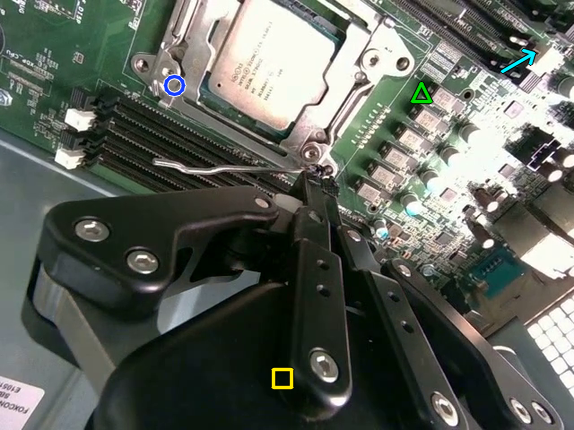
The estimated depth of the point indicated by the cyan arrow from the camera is 13 cm.
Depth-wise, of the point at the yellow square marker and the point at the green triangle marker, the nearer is the point at the yellow square marker.
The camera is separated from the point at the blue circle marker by 15 cm.
